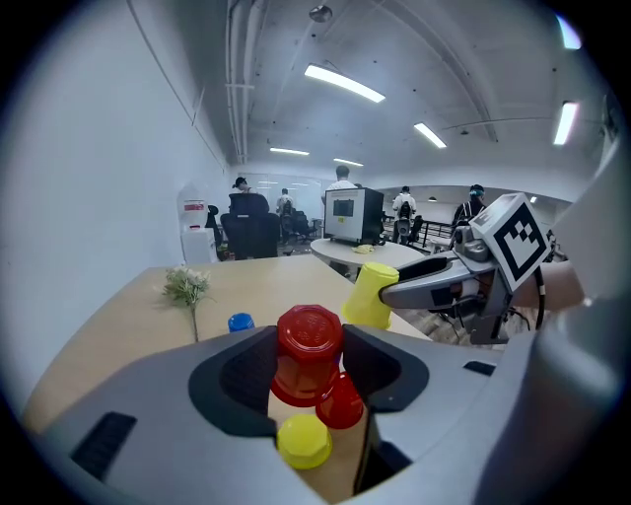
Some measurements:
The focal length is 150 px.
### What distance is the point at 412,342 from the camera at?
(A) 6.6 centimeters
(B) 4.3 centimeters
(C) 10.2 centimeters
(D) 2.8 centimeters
(A)

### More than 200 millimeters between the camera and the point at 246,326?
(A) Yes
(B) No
(A)

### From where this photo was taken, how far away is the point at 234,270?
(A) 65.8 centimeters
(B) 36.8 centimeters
(A)

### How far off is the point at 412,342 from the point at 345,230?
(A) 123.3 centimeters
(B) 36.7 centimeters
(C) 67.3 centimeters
(A)

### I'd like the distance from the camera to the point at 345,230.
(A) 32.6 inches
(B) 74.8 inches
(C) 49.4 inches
(C)

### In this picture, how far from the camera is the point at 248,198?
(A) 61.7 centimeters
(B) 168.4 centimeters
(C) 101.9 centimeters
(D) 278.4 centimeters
(C)

